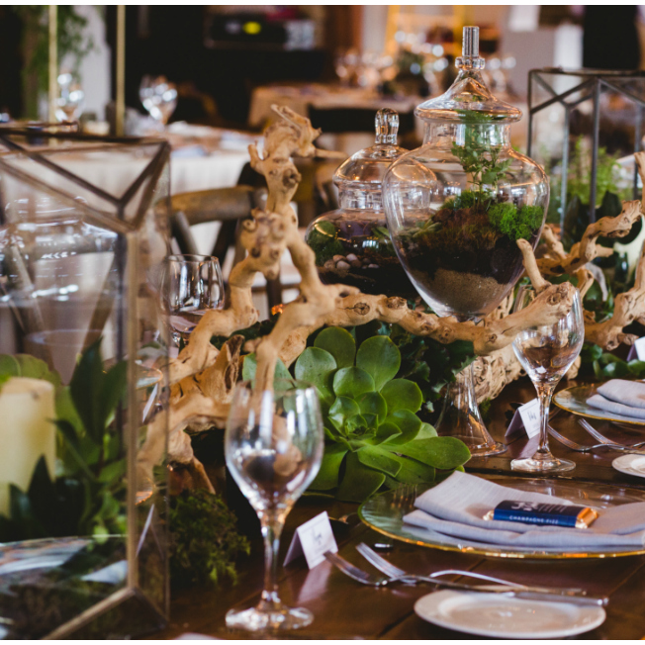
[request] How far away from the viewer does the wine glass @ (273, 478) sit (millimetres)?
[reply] 1378 mm or so.
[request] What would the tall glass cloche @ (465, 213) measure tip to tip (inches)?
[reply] 17.7 in.
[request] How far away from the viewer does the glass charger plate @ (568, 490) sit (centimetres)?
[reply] Looks like 167.1 cm.
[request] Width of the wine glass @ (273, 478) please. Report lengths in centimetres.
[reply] 6.5 cm
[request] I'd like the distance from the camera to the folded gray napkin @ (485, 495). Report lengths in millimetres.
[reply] That's 1608 mm.
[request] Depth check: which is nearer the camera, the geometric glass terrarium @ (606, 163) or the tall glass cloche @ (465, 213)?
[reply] I'd say the tall glass cloche.
